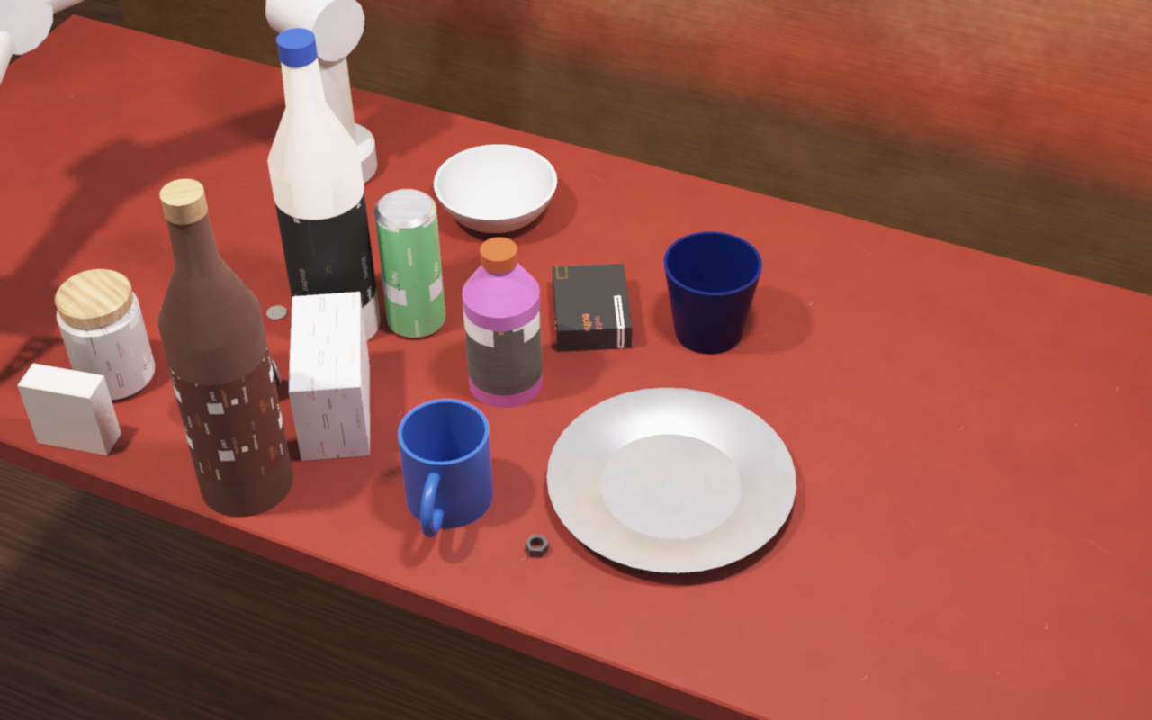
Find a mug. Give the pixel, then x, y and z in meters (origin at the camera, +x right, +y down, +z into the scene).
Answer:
[450,481], at (-0.098, 0.095, 1.252)

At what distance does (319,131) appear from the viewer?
1.301m

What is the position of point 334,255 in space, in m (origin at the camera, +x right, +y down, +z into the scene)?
(-0.205, -0.089, 1.367)

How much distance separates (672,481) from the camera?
1.318 m

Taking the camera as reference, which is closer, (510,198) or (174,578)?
(510,198)

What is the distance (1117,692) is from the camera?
117.1cm

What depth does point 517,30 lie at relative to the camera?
5.630ft

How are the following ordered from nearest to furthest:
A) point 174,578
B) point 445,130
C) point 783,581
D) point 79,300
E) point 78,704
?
1. point 783,581
2. point 79,300
3. point 445,130
4. point 78,704
5. point 174,578

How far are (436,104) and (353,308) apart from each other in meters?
0.537

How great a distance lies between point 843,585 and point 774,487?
4.04 inches

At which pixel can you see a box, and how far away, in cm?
(591, 307), 144.1 cm

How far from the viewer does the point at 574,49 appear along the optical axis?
1700mm

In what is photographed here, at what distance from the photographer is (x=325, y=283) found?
1387 millimetres

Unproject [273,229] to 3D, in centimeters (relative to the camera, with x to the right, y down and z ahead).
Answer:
(-29.5, -12.7, 156.7)

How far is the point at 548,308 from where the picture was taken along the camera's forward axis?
4.857 ft

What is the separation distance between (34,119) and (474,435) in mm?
711

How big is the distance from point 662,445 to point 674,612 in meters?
0.171

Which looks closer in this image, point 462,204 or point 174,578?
point 462,204

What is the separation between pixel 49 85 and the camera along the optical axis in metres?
1.752
